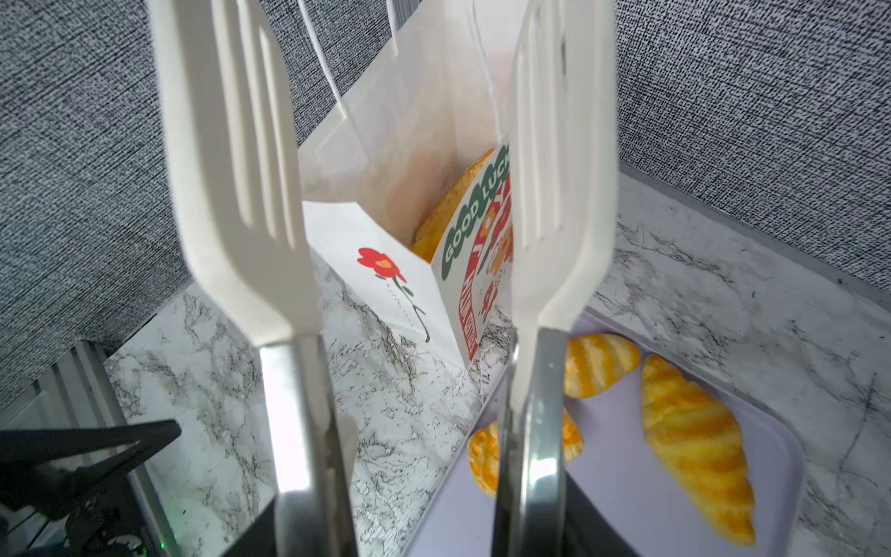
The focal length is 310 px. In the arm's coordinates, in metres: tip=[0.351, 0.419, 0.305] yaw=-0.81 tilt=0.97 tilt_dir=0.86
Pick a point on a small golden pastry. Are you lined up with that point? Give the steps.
Small golden pastry: at (601, 356)
Going straight down, the gripper lands at: (465, 446)
Gap right in the picture ≈ 0.147 m
Gap up in the picture ≈ 0.076 m
Picture right, in the arm's axes = (cos(yaw), sin(yaw)) = (cos(-0.81), sin(-0.81)) = (0.689, -0.724)
Picture up, in the arm's axes = (-sin(yaw), cos(yaw)) = (0.724, 0.689)
Move = gap right × picture right + gap up × picture up = 0.147 × (0.689, -0.724) + 0.076 × (0.724, 0.689) = (0.156, -0.054) m
New position = tip + move = (0.351, 0.419) + (0.156, -0.054) = (0.507, 0.365) m
Length of the move = √(0.156² + (-0.054)²) = 0.165 m
Lined up (within 0.02 m)? 0.165 ≥ 0.02, so no
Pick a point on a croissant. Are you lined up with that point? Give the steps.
Croissant: at (691, 426)
Going straight down, the gripper lands at: (465, 446)
Gap right in the picture ≈ 0.206 m
Gap up in the picture ≈ 0.014 m
Picture right, in the arm's axes = (cos(yaw), sin(yaw)) = (cos(-0.81), sin(-0.81)) = (0.689, -0.724)
Picture up, in the arm's axes = (-sin(yaw), cos(yaw)) = (0.724, 0.689)
Move = gap right × picture right + gap up × picture up = 0.206 × (0.689, -0.724) + 0.014 × (0.724, 0.689) = (0.152, -0.139) m
New position = tip + move = (0.351, 0.419) + (0.152, -0.139) = (0.503, 0.280) m
Length of the move = √(0.152² + (-0.139)²) = 0.206 m
Lined up (within 0.02 m)? 0.206 ≥ 0.02, so no
